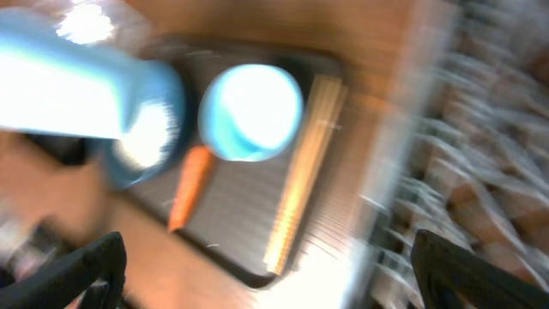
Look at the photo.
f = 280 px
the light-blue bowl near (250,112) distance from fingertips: 28 centimetres
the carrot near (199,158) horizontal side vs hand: Left
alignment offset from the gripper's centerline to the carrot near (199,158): 10 centimetres left; 10 centimetres down
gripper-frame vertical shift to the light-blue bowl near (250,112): 3 centimetres down
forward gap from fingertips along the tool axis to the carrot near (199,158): 28 centimetres
